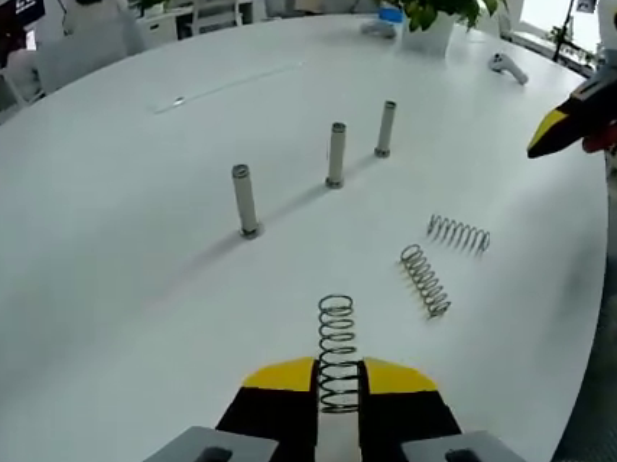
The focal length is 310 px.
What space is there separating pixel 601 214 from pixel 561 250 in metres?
0.13

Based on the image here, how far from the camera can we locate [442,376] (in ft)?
0.50

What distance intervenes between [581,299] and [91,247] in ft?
1.38

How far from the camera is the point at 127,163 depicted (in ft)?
1.00

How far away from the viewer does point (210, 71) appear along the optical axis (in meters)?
0.53

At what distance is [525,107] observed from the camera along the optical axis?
0.45 m

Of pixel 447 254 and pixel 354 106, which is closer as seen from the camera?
pixel 447 254

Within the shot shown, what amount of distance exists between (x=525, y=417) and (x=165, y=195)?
1.088 feet

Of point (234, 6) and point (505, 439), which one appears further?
point (234, 6)

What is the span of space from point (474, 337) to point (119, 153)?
41.3 cm

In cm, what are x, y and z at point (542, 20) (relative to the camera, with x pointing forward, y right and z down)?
(284.6, 356.8, -332.4)

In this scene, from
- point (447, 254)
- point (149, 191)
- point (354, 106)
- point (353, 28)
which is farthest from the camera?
point (353, 28)

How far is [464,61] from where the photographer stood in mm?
661

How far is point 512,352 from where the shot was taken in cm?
15.5

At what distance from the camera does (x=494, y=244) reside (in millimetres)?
219

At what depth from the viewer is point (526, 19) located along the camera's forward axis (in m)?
3.03

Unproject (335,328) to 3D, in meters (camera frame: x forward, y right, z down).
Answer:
(0.177, 0.016, 0.059)

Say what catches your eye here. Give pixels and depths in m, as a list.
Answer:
- spring (338, 328): 0.177 m
- end pin (243, 199): 0.201 m
